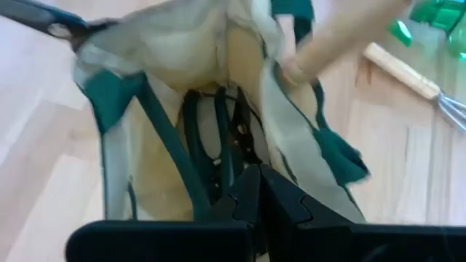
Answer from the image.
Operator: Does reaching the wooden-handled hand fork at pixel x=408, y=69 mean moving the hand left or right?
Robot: right
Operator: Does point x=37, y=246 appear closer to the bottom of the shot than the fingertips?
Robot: yes
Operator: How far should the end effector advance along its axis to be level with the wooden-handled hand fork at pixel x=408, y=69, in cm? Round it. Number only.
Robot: 18
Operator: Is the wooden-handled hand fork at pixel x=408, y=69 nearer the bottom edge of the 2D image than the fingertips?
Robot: no
